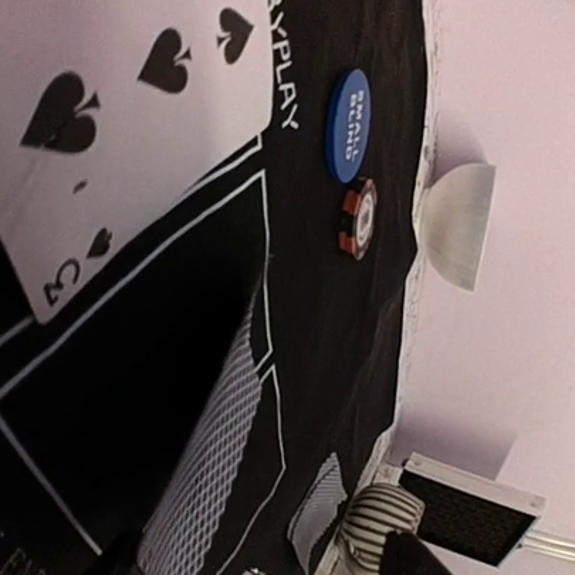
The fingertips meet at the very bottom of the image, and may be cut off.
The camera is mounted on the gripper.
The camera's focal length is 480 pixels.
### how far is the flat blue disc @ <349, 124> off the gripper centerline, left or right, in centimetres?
right by 3 centimetres

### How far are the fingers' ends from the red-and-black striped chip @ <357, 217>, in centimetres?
approx. 16 centimetres

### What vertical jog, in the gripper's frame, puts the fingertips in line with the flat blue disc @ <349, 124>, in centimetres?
up by 8 centimetres

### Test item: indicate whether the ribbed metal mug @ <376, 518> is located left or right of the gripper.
right

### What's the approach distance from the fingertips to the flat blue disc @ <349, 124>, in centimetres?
approx. 14 centimetres

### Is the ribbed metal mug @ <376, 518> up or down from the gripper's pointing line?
down

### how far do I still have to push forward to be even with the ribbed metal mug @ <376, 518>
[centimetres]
approx. 24 centimetres

